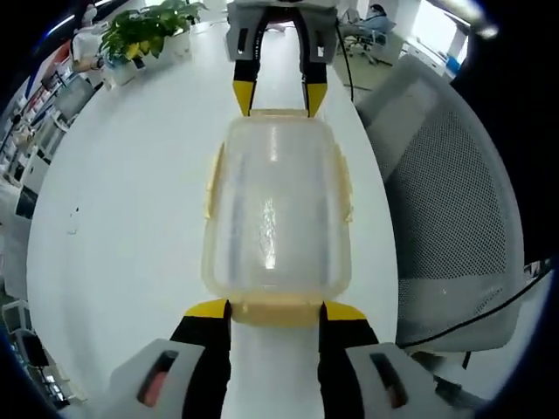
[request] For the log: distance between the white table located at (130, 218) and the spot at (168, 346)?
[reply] 10.2 in
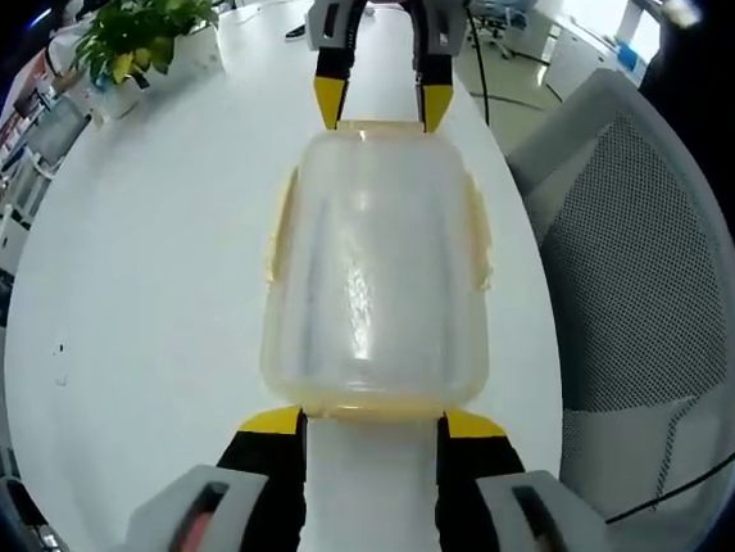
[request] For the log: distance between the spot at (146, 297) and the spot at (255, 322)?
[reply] 5.7 in
